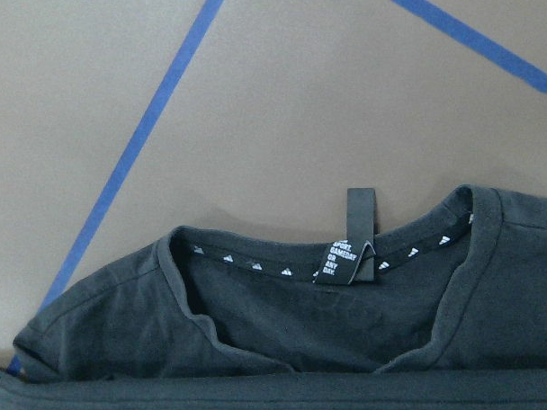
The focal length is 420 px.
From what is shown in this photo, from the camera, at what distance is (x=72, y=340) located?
29.7cm

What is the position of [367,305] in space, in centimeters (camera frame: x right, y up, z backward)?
(5.8, -6.2, -25.6)

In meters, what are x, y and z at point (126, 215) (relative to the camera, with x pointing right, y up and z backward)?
(-0.100, -0.007, -0.284)

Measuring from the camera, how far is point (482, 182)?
241 millimetres

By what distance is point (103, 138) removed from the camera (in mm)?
281

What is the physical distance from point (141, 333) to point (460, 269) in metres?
0.209

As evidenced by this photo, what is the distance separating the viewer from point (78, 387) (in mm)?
281

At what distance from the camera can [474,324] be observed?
0.240 metres

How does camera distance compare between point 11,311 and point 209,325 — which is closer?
point 209,325

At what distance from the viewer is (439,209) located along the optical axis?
238mm

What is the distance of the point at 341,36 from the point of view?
0.247 metres

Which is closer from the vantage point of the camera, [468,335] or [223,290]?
[468,335]

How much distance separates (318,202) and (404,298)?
0.077 meters

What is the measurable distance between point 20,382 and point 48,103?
200mm

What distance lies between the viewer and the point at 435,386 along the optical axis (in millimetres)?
234

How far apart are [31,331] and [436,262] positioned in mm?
287

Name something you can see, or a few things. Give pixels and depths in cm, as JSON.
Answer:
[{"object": "collar", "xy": [257, 262], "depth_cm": 26.4}]

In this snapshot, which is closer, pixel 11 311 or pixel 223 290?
pixel 223 290
